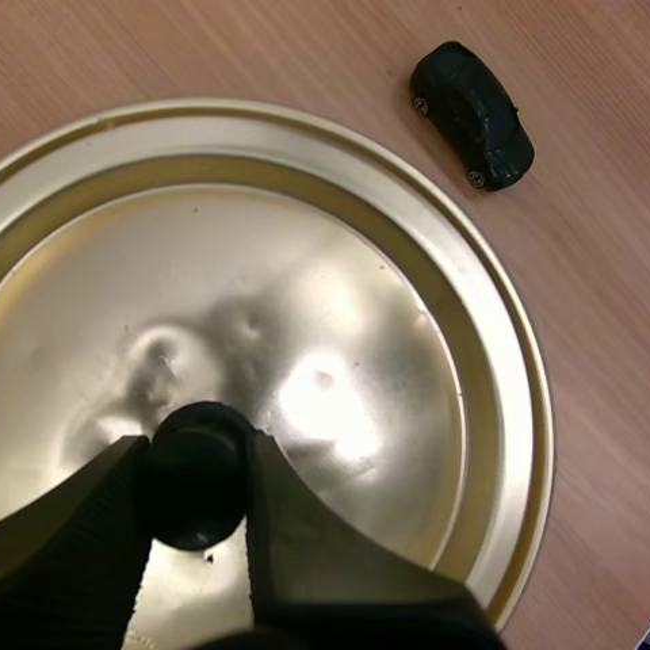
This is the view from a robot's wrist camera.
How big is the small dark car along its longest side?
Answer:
67 mm
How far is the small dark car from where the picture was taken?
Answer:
224 mm
